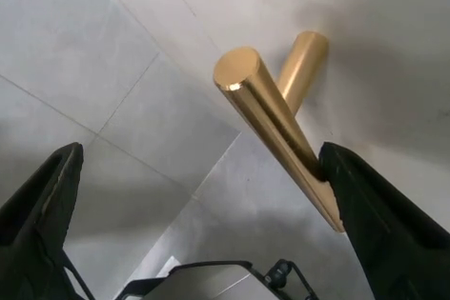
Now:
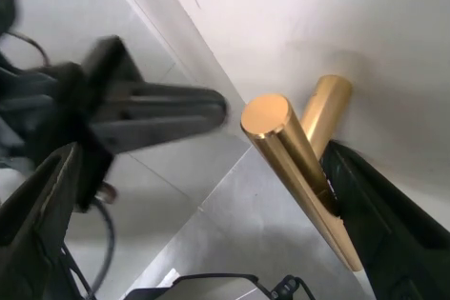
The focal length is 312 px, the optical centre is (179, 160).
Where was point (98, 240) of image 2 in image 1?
[94, 235]
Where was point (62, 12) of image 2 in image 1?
[39, 9]
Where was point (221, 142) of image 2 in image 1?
[211, 130]
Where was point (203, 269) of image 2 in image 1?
[199, 256]
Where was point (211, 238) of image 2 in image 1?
[206, 225]
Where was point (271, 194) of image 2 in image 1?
[263, 179]
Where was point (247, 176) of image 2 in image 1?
[238, 162]
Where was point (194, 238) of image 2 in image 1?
[189, 226]
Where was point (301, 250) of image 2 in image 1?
[294, 233]
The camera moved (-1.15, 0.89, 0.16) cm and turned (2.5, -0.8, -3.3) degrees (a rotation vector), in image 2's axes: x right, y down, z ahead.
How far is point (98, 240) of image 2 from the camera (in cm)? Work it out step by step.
Same point in image 1: (94, 235)
Lens distortion: small
Corrected for the turn = (94, 235) rotated by (-2.5, 0.8, 3.3) degrees = (93, 244)
Shift in x = 93 - 98 = -5 px, too small to triangulate
Depth by eye ≈ 74.5 cm
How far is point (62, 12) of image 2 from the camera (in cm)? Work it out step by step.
Same point in image 1: (39, 9)
Lens distortion: small
Corrected for the turn = (39, 9) rotated by (-2.5, 0.8, 3.3) degrees = (55, 19)
Shift in x = 55 - 62 = -7 px, too small to triangulate
Depth by eye ≈ 46.6 cm
